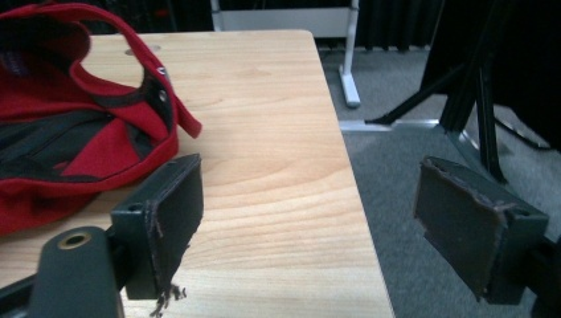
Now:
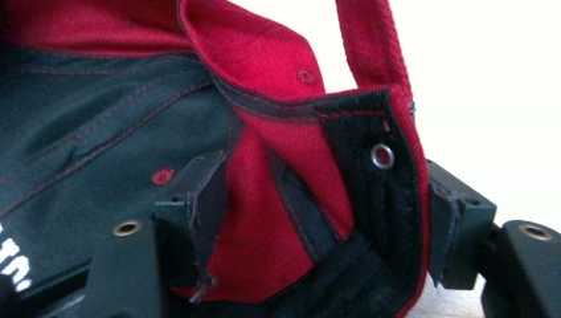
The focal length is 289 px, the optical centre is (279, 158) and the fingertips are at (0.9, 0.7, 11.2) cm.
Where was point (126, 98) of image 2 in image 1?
[39, 130]
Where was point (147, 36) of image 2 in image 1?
[58, 105]
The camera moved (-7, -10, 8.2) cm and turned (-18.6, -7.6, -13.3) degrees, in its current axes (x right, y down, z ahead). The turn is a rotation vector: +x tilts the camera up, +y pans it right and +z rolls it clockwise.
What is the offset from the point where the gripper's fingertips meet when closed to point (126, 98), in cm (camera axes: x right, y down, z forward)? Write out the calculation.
Same point in image 1: (39, 130)
Lens distortion: small
Corrected for the turn = (39, 130) rotated by (18.6, 7.6, 13.3) degrees = (98, -17)
Disparity in y = -17 - 98 = -115 px
Pixels from centre = -17 - 158 = -175 px
Depth = (focal length * move down - pixels from centre * move ahead) / disparity = (289 * (-10) - (-175) * 8.2) / (-115) = (-2890 - (-1435)) / (-115) = -1455 / (-115) = 12.7 cm
Right of the camera = (x - centre x) * depth / focal length = (126 - 279) * 12.7 / 289 = -6.7 cm
Down from the camera = (y - centre y) * depth / focal length = (98 - 158) * 12.7 / 289 = -2.6 cm
From the fingertips = (right, down, depth) - fingertips = (-6.7, -2.6, 12.7) - (0.9, 0.7, 11.2) = (-7.6, -3.3, 1.5) cm
Would closing now pinch that exact spot? no
